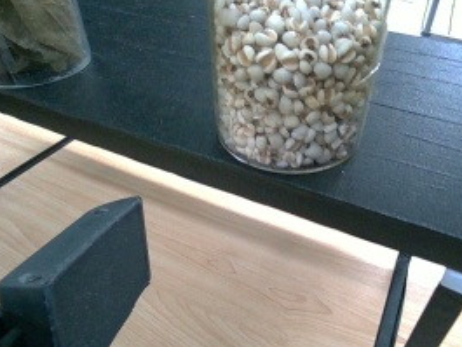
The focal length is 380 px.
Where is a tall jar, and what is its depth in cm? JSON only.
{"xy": [298, 34], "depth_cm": 12.0}
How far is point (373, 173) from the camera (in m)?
0.153
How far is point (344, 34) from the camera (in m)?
0.121
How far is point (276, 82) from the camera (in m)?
0.126
